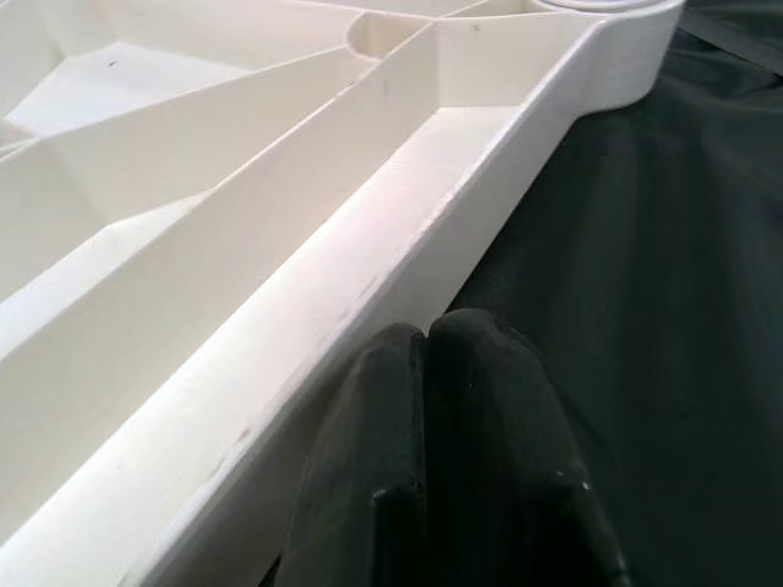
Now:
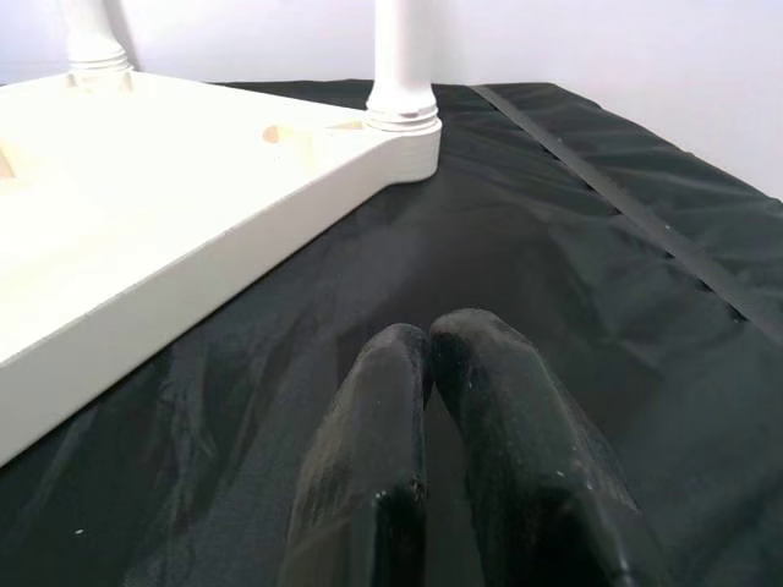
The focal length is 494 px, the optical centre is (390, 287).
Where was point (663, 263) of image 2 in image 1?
out of view
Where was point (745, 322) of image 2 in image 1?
out of view
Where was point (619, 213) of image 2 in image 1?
out of view
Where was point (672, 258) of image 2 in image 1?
out of view
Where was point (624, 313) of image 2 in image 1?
out of view
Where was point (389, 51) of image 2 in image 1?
out of view
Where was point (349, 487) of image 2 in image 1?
on the gripper
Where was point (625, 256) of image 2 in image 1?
out of view
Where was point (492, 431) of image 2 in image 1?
on the gripper
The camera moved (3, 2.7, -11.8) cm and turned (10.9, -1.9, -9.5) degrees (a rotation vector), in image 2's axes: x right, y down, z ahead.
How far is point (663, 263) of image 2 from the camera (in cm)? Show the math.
Same point in image 1: out of view, so can't triangulate
Depth ≈ 22.6 cm
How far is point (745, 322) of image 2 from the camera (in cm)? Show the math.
Same point in image 1: out of view, so can't triangulate
Depth ≈ 19.0 cm
